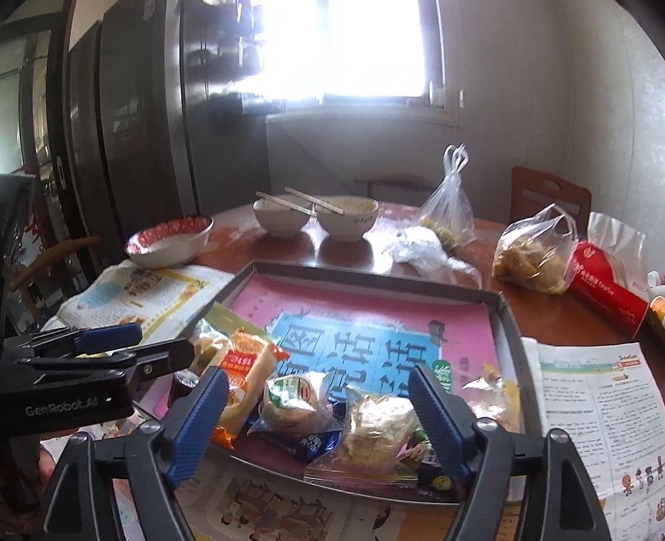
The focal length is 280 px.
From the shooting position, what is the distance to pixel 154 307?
0.32 metres

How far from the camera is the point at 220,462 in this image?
6.11 inches

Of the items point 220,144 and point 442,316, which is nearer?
point 442,316

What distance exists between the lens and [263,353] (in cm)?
19.1

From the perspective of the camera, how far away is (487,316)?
26.5 centimetres

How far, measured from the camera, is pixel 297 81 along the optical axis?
1.18 meters

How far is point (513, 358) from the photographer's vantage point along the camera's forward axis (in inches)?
8.22

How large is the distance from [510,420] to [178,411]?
0.551 ft

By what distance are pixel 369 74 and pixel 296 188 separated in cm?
70.6

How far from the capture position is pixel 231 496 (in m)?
0.13

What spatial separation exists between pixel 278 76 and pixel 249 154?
49.3 cm

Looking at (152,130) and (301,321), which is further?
(152,130)

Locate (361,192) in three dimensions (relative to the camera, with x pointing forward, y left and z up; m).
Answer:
(1.311, -0.143, 0.381)

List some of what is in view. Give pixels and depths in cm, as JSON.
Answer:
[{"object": "tray", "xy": [369, 279], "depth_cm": 31.5}, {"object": "chair", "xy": [550, 195], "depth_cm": 86.3}, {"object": "round cake", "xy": [294, 399], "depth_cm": 14.9}, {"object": "flaky pastry", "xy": [378, 426], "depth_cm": 13.5}]

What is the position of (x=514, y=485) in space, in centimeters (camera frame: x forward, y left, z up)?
(11.2, -12.5, -13.8)

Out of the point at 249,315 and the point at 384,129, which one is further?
the point at 384,129

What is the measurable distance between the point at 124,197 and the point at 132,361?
114.3cm

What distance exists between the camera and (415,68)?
101.7 cm
